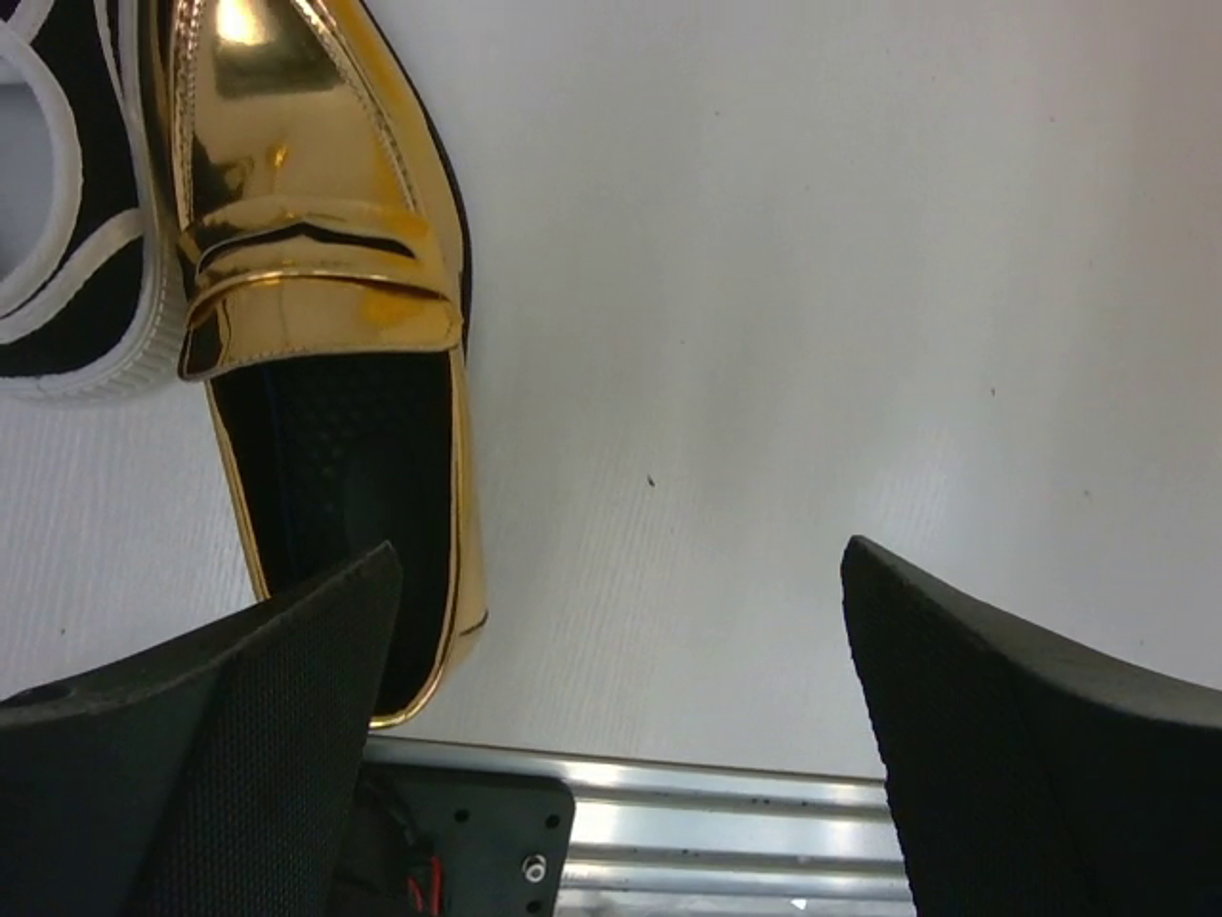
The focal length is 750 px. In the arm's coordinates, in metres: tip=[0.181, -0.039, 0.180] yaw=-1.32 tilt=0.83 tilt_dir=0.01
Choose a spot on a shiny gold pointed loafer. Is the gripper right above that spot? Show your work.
Shiny gold pointed loafer: at (312, 199)
Spot straight below the gripper: (518, 473)
Offset right in the image ≈ -0.069 m
Offset up in the image ≈ 0.093 m
Image right, in the arm's axes = (cos(yaw), sin(yaw)) = (cos(-1.32), sin(-1.32)) = (0.248, -0.969)
Image up, in the arm's axes = (-sin(yaw), cos(yaw)) = (0.969, 0.248)
Move = offset right × image right + offset up × image up = -0.069 × (0.248, -0.969) + 0.093 × (0.969, 0.248) = (0.073, 0.090) m
New position = tip + move = (0.181, -0.039) + (0.073, 0.090) = (0.254, 0.051) m
Length of the move = √(0.073² + 0.090²) = 0.116 m
Lined up (within 0.02 m)? 0.116 ≥ 0.02, so no
